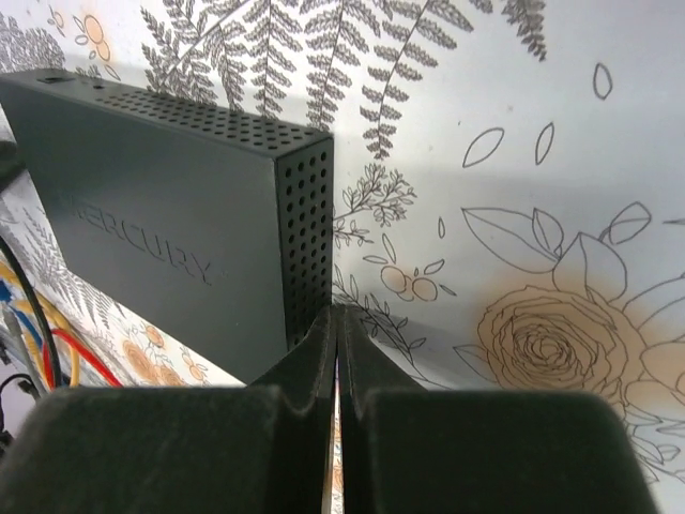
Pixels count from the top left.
shallower of point (173,26) and point (309,147)	Point (309,147).
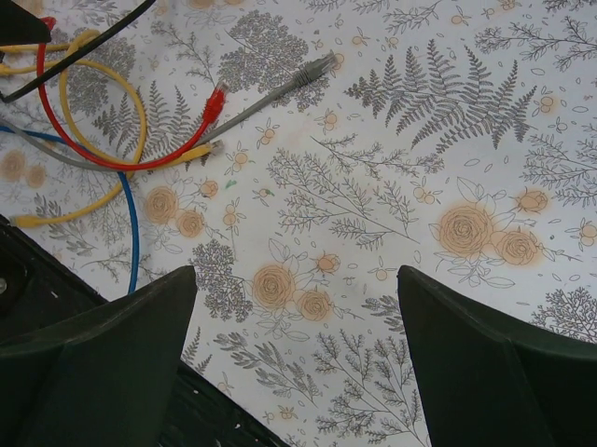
shallower of point (560,315) and point (201,43)	Point (560,315).
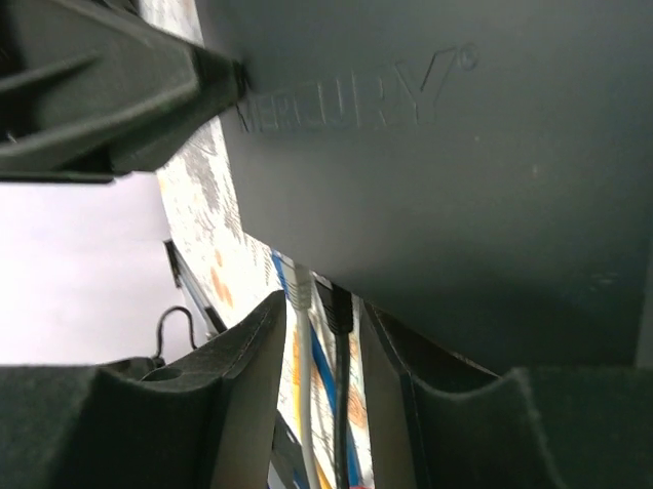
shallower of point (233,444) and point (192,88)	Point (233,444).
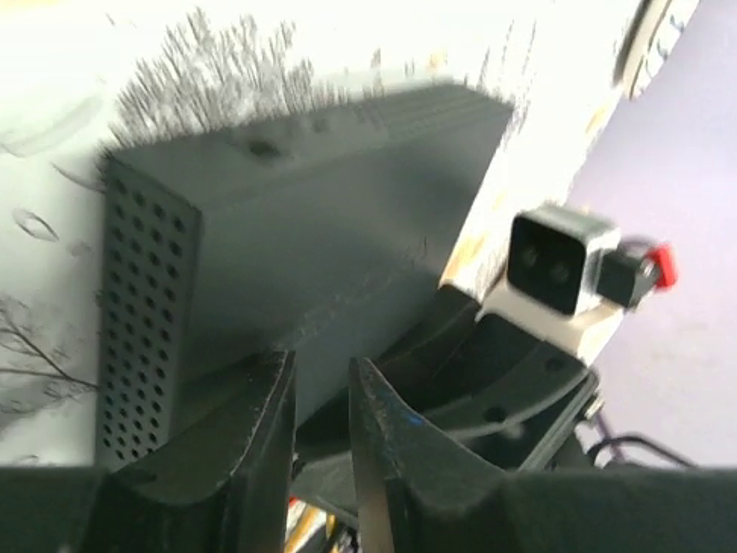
shallower of point (601,100) and point (281,340)	Point (281,340).
